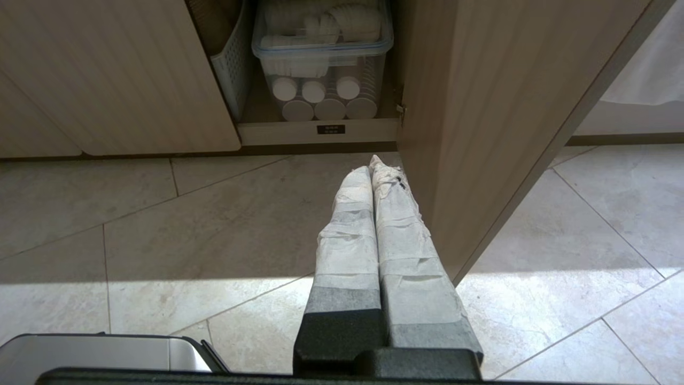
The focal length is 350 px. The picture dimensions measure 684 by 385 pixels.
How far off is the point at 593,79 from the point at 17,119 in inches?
43.57

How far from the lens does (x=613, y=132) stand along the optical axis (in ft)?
3.01

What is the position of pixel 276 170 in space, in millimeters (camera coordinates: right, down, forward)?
(-183, -69, 943)

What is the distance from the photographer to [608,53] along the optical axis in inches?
8.88

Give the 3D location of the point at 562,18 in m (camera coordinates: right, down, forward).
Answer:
(0.174, -0.141, 0.269)

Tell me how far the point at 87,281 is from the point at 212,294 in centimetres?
29.8

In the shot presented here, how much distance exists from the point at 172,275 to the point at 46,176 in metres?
0.53

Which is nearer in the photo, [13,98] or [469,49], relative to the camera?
[469,49]

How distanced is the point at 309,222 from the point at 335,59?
0.38 m

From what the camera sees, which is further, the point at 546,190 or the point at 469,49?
the point at 546,190

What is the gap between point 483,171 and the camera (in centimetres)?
43.4

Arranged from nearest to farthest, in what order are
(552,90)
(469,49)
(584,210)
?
(552,90)
(469,49)
(584,210)

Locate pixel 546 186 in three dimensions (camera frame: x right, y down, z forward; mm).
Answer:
(530, -25, 889)

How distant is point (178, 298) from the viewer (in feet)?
2.46

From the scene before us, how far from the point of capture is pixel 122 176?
94.1 centimetres

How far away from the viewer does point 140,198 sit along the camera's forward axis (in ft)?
2.96

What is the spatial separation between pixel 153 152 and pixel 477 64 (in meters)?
0.84

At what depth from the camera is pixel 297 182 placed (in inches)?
36.15

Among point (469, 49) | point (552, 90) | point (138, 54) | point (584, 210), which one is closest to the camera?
point (552, 90)

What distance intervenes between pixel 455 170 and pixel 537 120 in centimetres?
21.2

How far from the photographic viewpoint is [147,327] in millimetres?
719

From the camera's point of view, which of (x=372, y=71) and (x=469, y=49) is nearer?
(x=469, y=49)

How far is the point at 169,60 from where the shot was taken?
0.68 meters
